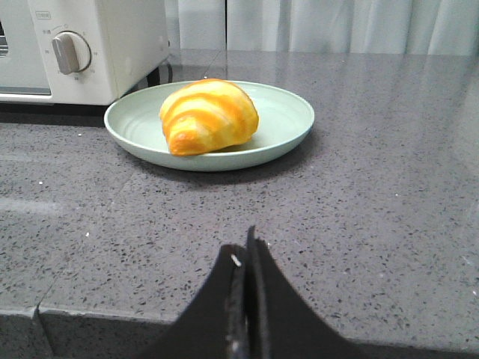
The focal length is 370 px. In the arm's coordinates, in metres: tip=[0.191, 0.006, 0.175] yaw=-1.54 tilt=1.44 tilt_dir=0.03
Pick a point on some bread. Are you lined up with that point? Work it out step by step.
Bread: pixel (208, 115)
Where the gripper would land if it went straight down: below the picture
Offset right in the picture ≈ -0.025 m
Offset up in the picture ≈ 0.171 m
Picture right, in the arm's axes = (cos(yaw), sin(yaw)) = (cos(-1.54), sin(-1.54)) = (0.031, -1.000)
Picture up, in the arm's axes = (-sin(yaw), cos(yaw)) = (1.000, 0.031)
Move = offset right · picture right + offset up · picture up = -0.025 · (0.031, -1.000) + 0.171 · (1.000, 0.031) = (0.170, 0.030) m
New position = tip + move = (0.191, 0.006) + (0.170, 0.030) = (0.361, 0.036) m
Length of the move = √(0.170² + 0.030²) = 0.173 m
Lined up (within 0.02 m)? 0.173 ≥ 0.02, so no
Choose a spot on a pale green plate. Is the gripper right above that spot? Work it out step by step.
Pale green plate: pixel (285, 112)
Where the gripper would land if it went straight down: below the picture
Offset right in the picture ≈ 0.046 m
Offset up in the picture ≈ 0.286 m
Picture right, in the arm's axes = (cos(yaw), sin(yaw)) = (cos(-1.54), sin(-1.54)) = (0.031, -1.000)
Picture up, in the arm's axes = (-sin(yaw), cos(yaw)) = (1.000, 0.031)
Move = offset right · picture right + offset up · picture up = 0.046 · (0.031, -1.000) + 0.286 · (1.000, 0.031) = (0.287, -0.037) m
New position = tip + move = (0.191, 0.006) + (0.287, -0.037) = (0.478, -0.031) m
Length of the move = √(0.287² + (-0.037)²) = 0.289 m
Lined up (within 0.02 m)? 0.289 ≥ 0.02, so no
